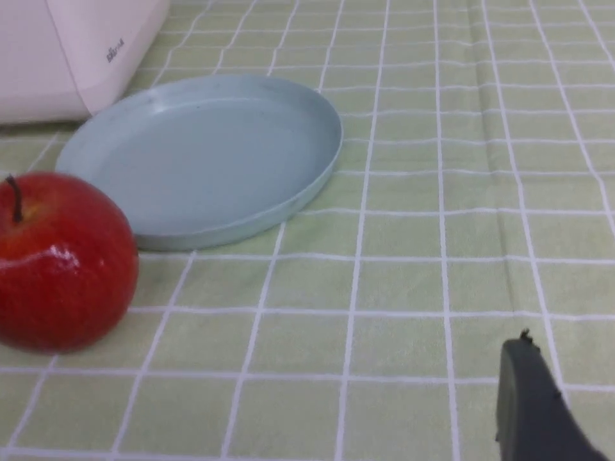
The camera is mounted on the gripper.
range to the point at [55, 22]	39 centimeters
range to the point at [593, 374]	25 centimeters
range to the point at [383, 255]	32 centimeters
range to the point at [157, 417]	27 centimeters
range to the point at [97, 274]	27 centimeters
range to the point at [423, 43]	52 centimeters
